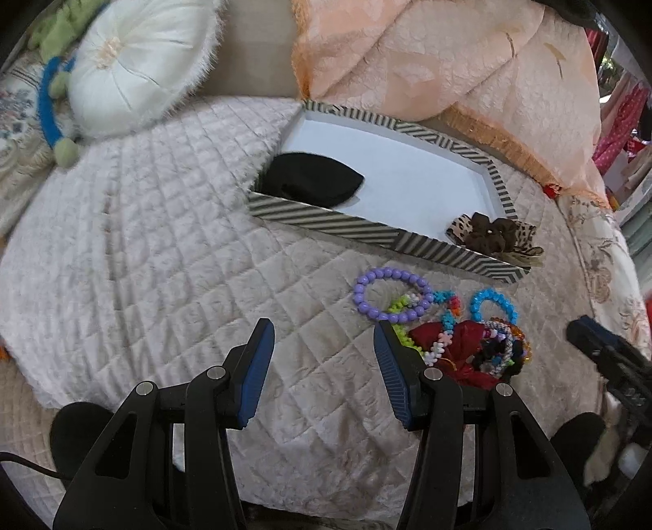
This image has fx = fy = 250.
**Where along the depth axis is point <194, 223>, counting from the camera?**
Point <194, 223> has a depth from the camera of 9.4 in.

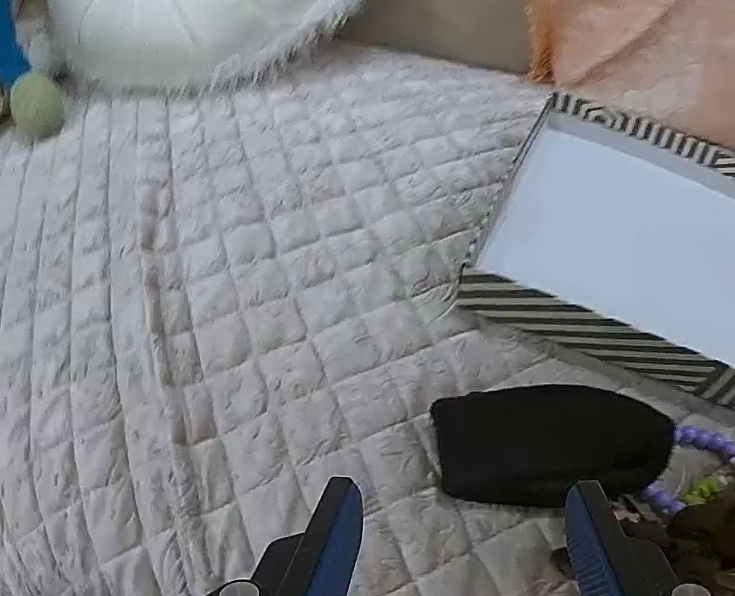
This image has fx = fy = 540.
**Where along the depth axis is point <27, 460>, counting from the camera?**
Point <27, 460> has a depth from the camera of 9.8 in.

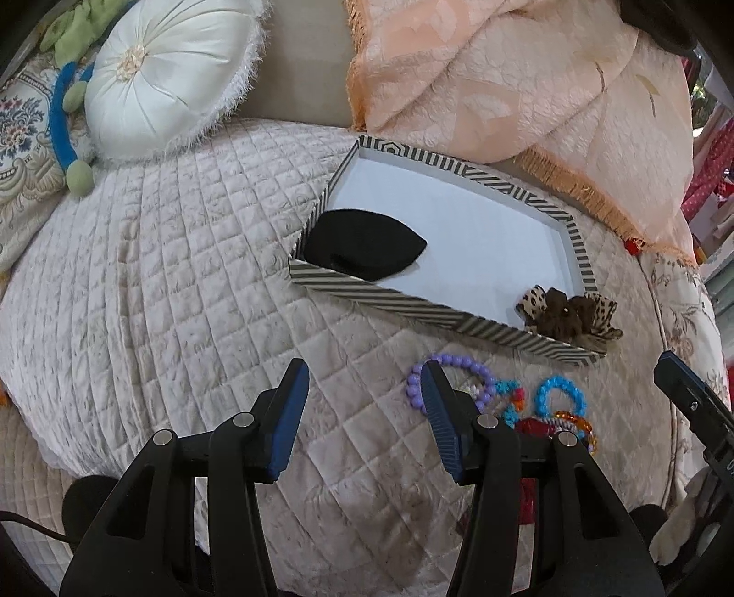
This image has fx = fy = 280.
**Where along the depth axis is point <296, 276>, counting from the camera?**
Point <296, 276> has a depth from the camera of 9.1 in.

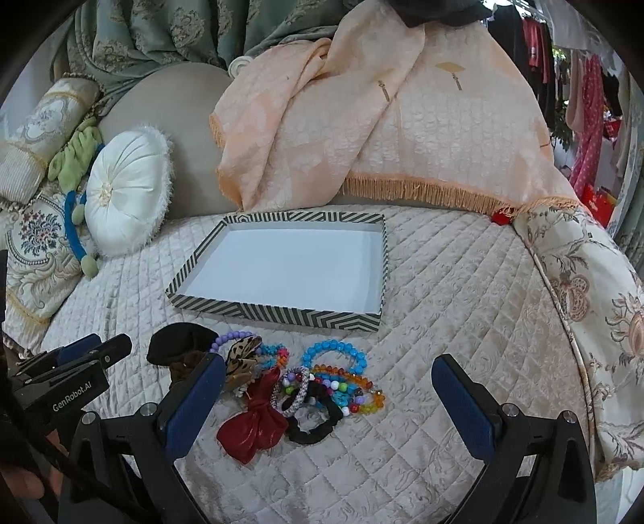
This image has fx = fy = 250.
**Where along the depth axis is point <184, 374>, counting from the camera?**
Point <184, 374> has a depth from the camera of 8.8 in.

